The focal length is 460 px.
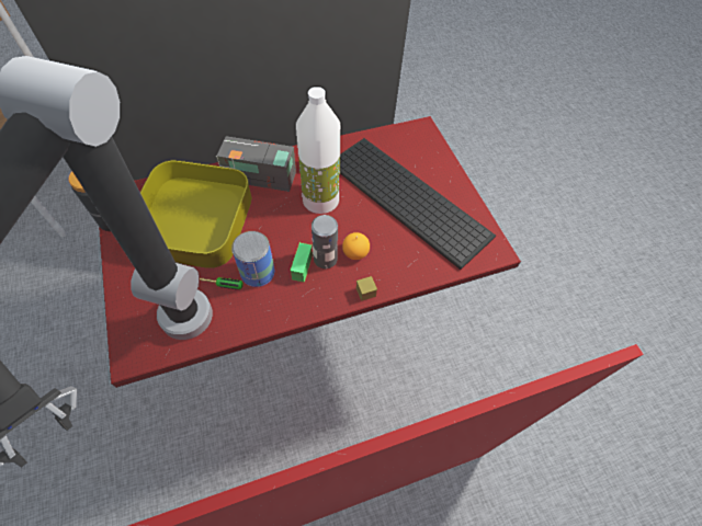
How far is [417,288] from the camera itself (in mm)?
1012

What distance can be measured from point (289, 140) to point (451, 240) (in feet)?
2.384

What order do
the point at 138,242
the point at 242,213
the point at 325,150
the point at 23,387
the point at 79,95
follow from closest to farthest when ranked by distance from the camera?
the point at 79,95
the point at 23,387
the point at 138,242
the point at 325,150
the point at 242,213

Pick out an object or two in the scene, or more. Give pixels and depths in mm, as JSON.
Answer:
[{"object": "block", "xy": [302, 262], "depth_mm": 991}, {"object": "can", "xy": [253, 258], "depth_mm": 911}, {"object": "box", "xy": [260, 162], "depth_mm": 1074}, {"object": "cube", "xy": [366, 288], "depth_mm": 970}]

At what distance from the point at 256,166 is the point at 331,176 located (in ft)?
0.642

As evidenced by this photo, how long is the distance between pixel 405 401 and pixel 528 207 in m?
1.151

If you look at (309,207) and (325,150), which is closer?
(325,150)

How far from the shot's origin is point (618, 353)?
0.791m

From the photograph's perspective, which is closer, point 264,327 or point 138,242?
point 138,242

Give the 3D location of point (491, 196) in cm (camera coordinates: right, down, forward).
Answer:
(69.6, -32.7, 229.4)

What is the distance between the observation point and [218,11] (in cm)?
111.7

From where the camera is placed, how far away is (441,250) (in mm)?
1050

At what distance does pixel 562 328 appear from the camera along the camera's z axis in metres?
1.931

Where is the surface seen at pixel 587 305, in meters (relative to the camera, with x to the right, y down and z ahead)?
(1.013, 0.181, 1.991)

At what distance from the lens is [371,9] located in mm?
1242

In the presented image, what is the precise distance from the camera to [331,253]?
38.65 inches

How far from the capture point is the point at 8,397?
58.0 centimetres

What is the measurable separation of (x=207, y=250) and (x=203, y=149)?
531mm
